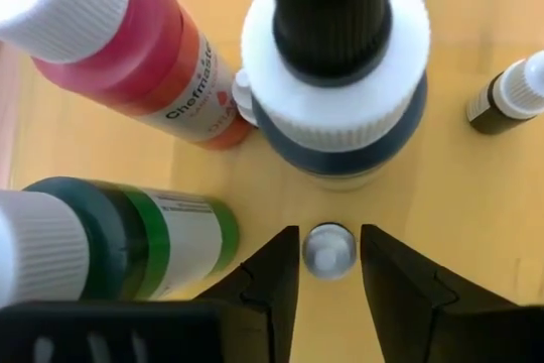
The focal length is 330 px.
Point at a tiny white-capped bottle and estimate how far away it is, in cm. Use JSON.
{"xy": [520, 94], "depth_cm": 9.4}
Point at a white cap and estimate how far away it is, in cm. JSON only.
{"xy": [61, 29], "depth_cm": 5.8}
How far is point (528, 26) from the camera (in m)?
0.13
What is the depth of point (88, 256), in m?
0.06
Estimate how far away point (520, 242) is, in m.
0.12
